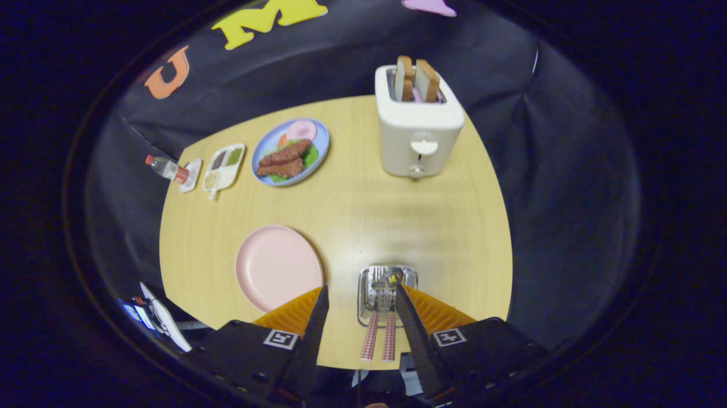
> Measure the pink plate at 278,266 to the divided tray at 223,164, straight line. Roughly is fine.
378 millimeters
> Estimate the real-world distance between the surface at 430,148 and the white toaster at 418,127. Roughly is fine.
40 millimeters
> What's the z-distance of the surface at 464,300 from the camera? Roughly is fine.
260 millimeters
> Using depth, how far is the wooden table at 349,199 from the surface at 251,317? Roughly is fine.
394 millimeters
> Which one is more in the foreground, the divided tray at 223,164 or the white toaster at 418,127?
the white toaster
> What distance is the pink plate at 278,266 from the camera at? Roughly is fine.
320 millimeters
